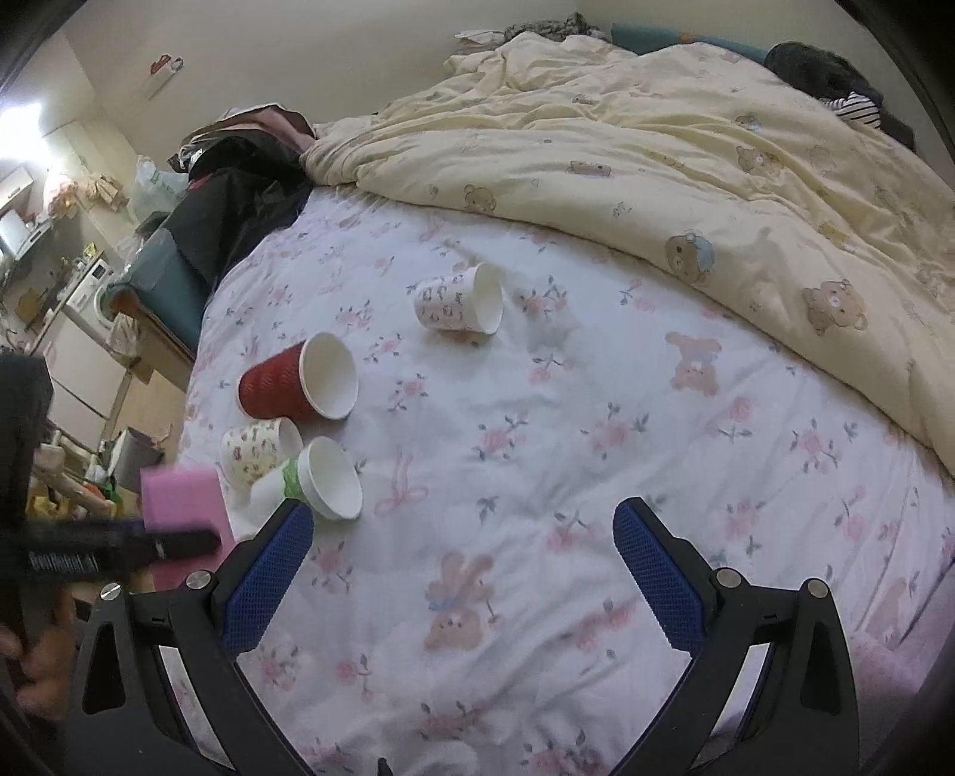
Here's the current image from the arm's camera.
**If the pink cup located at <182, 502> were nudged slightly leftward in the image, would it get farther sideways from the white patterned cup located at <460, 299>?**
yes

**Sweeping your gaze from the left side of the picture, which of the white patterned cup located at <460, 299> or the red cup located at <296, 385> would you notice earlier?**
the red cup

**If the true camera distance of the cream cup located at <260, 451> were mistakenly recorded as the distance of the pink cup located at <182, 502>, would the recorded value for the pink cup located at <182, 502> be too low or too high?**
too high

